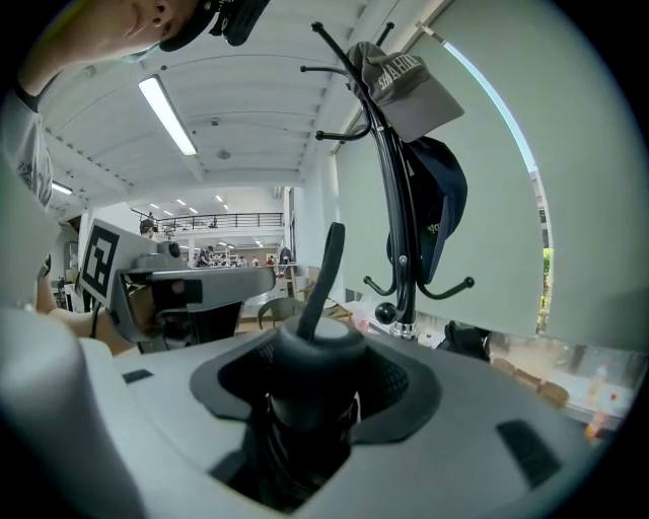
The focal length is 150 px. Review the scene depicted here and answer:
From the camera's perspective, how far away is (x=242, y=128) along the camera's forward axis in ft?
4.97

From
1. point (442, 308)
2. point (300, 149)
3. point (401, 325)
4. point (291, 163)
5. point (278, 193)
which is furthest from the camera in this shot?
point (278, 193)

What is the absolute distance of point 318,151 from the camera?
184.2 cm

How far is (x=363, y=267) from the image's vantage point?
4.765 ft

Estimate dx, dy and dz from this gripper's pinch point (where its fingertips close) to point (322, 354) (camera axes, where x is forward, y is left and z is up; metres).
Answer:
(-0.033, -0.008, 0.001)

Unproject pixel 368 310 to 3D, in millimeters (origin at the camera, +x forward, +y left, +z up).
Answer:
(1277, -418, -470)

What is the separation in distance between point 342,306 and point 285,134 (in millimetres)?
2323

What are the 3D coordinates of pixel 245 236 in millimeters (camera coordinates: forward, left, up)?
(3402, 1781, 492)

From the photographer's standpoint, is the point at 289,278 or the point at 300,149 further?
the point at 289,278

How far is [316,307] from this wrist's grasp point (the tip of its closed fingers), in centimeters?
3.3

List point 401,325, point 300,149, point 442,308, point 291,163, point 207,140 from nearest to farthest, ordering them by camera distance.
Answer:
point 401,325 → point 442,308 → point 207,140 → point 300,149 → point 291,163

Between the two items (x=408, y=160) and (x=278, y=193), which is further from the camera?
(x=278, y=193)

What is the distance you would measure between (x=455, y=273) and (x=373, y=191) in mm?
917

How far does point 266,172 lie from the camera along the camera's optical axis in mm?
2555

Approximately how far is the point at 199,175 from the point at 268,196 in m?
1.73

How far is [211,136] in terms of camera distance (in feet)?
4.83

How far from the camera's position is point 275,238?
358.3 centimetres

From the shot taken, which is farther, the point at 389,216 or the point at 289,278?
the point at 289,278

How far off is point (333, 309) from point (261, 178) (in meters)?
2.58

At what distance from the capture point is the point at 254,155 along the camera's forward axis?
83.60 inches

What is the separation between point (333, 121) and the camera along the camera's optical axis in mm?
1403

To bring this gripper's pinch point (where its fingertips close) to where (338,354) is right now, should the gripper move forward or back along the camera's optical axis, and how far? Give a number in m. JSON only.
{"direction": "back", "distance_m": 0.032}

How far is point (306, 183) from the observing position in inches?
98.14

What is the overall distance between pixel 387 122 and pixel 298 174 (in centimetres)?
291.8

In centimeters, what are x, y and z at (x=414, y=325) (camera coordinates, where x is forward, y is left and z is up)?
(22.8, -16.1, -11.8)

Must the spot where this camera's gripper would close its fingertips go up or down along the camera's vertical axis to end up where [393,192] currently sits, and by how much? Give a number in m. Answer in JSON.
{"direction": "up", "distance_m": 0.163}

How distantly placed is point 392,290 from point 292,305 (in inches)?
63.78
